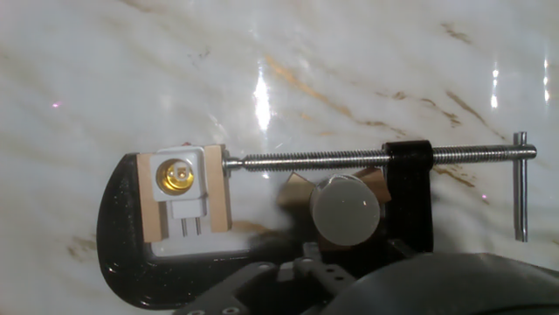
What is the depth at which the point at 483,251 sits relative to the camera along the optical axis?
0.376 m

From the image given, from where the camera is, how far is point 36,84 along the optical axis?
353mm

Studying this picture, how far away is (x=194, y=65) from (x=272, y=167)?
0.117 meters

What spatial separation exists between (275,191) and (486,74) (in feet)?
0.737

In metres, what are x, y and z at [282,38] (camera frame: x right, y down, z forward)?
(-0.002, -0.109, 0.360)

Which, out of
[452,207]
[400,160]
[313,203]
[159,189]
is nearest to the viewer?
[313,203]

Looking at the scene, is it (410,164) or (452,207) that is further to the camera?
(452,207)

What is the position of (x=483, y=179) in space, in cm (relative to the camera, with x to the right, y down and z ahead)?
(18.7, 1.9, 37.5)

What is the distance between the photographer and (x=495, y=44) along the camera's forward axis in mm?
370

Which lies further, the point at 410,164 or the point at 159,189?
the point at 410,164

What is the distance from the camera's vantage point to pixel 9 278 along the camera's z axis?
14.10 inches

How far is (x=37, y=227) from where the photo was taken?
358 millimetres

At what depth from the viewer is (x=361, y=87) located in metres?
0.365

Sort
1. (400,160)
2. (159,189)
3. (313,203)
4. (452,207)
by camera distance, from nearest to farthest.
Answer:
(313,203), (159,189), (400,160), (452,207)

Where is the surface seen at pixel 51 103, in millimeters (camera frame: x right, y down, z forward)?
(-208, -50, 354)

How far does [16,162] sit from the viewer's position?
0.355m

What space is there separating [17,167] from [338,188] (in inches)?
11.34

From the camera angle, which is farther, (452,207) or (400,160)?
(452,207)

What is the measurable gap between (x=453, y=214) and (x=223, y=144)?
0.226 meters

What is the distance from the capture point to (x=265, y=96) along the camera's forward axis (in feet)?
1.188

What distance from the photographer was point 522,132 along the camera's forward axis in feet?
1.204

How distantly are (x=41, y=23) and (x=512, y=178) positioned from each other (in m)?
0.453

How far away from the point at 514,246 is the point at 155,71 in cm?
37.3
